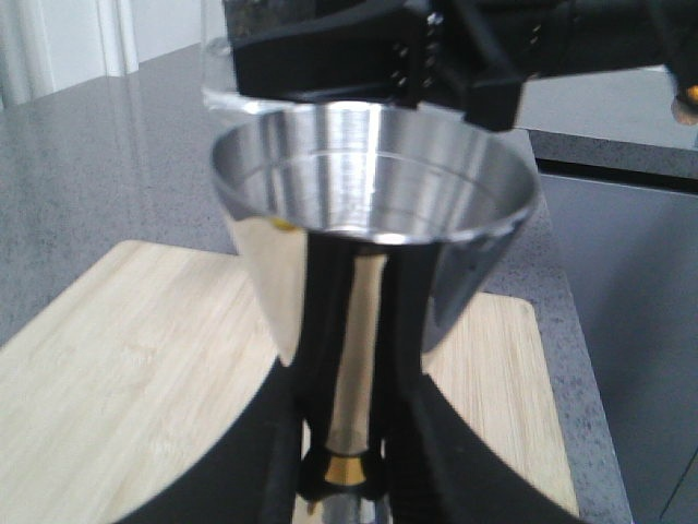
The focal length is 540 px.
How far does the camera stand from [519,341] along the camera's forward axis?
12.20 inches

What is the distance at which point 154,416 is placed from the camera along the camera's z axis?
247 millimetres

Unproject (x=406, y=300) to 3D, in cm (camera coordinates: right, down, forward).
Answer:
(0.7, 0.8, 6.8)

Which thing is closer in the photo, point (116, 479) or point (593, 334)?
point (116, 479)

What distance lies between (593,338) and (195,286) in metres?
0.754

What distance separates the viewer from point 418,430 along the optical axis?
3.15 inches

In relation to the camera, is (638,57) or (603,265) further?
(603,265)

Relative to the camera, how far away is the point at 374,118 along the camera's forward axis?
0.112m

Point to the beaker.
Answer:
(215,66)

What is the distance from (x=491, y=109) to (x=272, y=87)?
85 mm

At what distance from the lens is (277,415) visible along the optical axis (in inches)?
3.23

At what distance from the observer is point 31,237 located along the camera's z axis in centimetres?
40.9

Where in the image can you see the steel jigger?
(371, 175)

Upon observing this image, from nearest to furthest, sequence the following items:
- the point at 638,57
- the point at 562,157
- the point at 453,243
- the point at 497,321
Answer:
the point at 453,243, the point at 638,57, the point at 497,321, the point at 562,157

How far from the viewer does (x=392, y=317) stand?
0.228 ft

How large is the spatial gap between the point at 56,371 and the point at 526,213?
261 mm

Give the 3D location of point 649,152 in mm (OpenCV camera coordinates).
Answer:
(398, -116, 721)

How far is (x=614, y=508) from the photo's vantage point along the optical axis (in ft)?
0.795

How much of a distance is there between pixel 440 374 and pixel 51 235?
31.3 cm
